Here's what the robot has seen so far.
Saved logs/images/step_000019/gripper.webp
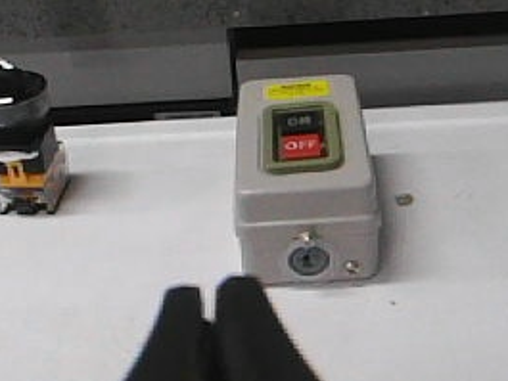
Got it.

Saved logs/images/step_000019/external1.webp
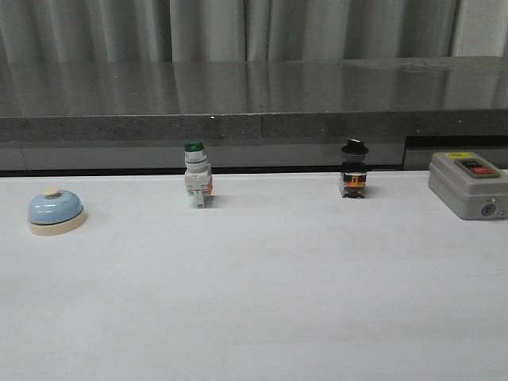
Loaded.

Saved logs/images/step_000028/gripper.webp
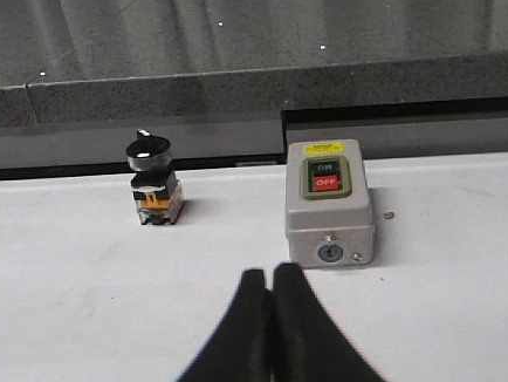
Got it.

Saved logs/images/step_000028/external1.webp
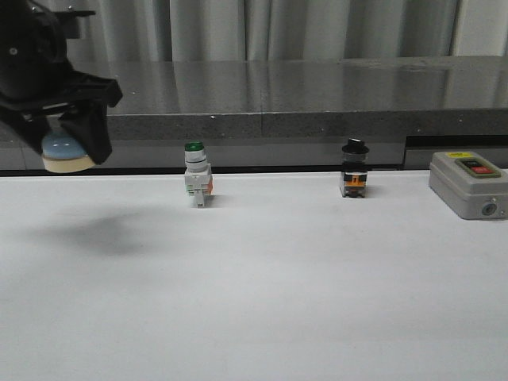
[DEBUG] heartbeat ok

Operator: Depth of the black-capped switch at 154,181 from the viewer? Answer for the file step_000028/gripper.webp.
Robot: The black-capped switch at 154,181 sits about 445 millimetres away.
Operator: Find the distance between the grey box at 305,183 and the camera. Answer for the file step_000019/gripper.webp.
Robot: Roughly 377 millimetres from the viewpoint.
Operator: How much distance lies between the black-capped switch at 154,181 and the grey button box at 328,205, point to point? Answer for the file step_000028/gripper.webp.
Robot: My estimate is 145 millimetres.
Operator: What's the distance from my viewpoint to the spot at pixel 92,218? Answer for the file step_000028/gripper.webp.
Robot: I'd estimate 494 millimetres.
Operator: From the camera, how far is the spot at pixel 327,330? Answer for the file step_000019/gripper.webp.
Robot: Depth: 376 millimetres.
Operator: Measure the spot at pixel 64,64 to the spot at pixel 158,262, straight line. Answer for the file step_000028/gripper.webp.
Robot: I'd say 249 millimetres.
